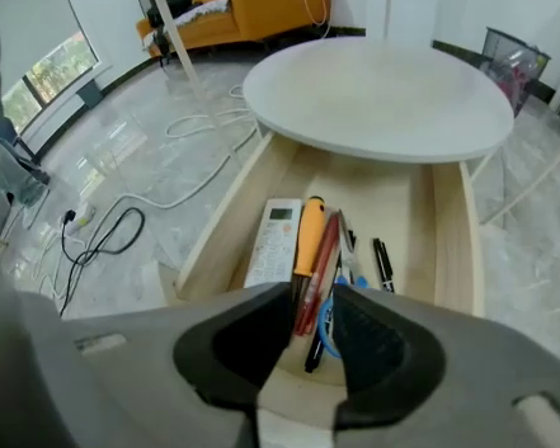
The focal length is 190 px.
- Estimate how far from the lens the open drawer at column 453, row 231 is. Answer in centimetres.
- The range from the camera to the open drawer at column 453, row 231 is 14.9 cm.
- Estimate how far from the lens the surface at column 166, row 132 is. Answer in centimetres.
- The range from the camera to the surface at column 166, row 132 is 64.1 cm.
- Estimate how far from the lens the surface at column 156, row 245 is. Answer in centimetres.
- The range from the camera to the surface at column 156, row 245 is 40.8 cm.
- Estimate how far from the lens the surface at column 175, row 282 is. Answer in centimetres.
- The range from the camera to the surface at column 175, row 282 is 16.8 cm.
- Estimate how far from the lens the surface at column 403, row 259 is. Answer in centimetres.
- The range from the camera to the surface at column 403, row 259 is 19.5 cm.
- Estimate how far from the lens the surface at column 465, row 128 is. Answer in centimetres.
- The range from the camera to the surface at column 465, row 128 is 12.4 cm.
